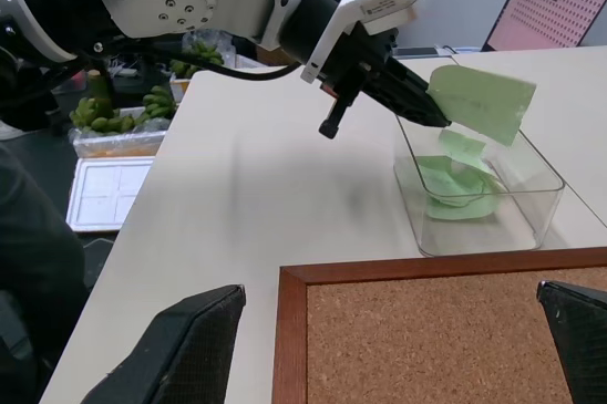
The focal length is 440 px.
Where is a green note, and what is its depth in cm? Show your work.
Pixel: (485, 102)
Edge pixels: (431, 78), (522, 115)
Span in the image = √((522 − 431)² + (115 − 78)²) = 98 px
Physical span ≈ 7.5 cm
Distance = focal length × physical span ÷ span in the image = 440 × 7.5 ÷ 98 = 33.7 cm
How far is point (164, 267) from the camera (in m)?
0.325
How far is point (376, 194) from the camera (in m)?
0.382
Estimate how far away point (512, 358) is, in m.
0.239
